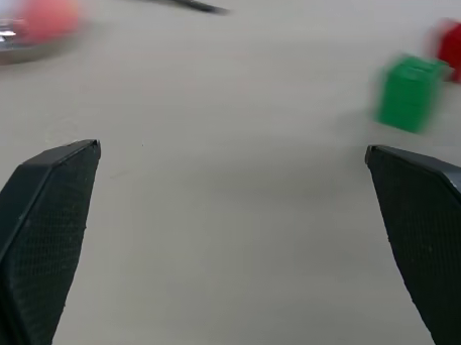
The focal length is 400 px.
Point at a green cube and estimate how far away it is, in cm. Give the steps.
Position in the image: (414, 80)
Edges: (399, 128), (419, 59)
Apparent span = √((419 − 399)² + (128 − 59)²) = 72 px
Real span ≈ 5.0 cm
Depth = focal length × real span ÷ apparent span = 400 × 5.0 ÷ 72 = 27.8 cm
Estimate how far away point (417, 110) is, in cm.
27.0
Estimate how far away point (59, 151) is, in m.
0.09
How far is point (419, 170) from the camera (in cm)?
8.0
